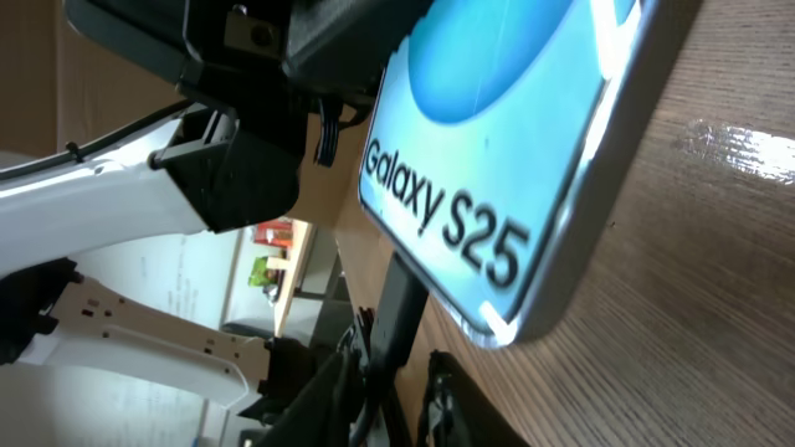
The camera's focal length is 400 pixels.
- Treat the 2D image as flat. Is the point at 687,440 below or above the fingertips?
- In the 2D image, the point at 687,440 is below the fingertips.
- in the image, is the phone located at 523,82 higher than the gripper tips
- Yes.
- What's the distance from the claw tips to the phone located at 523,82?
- The gap is 0.070 m.
